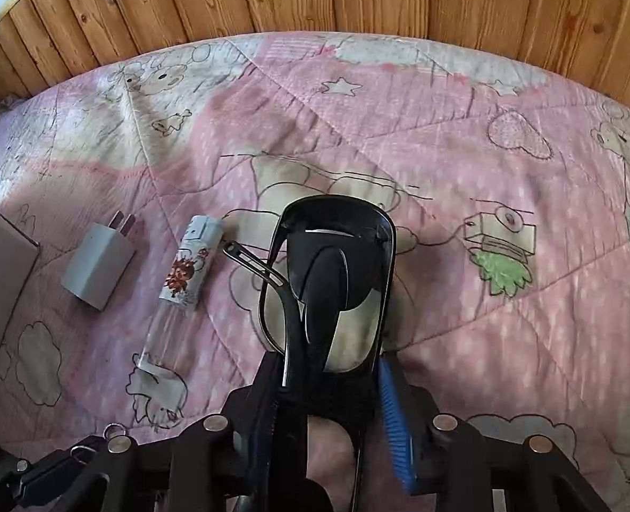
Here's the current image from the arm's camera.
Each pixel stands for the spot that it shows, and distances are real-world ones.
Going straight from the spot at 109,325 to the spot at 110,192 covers 0.103 m.
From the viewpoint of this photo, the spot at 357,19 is 0.259 m away.
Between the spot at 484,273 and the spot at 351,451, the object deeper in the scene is the spot at 484,273.
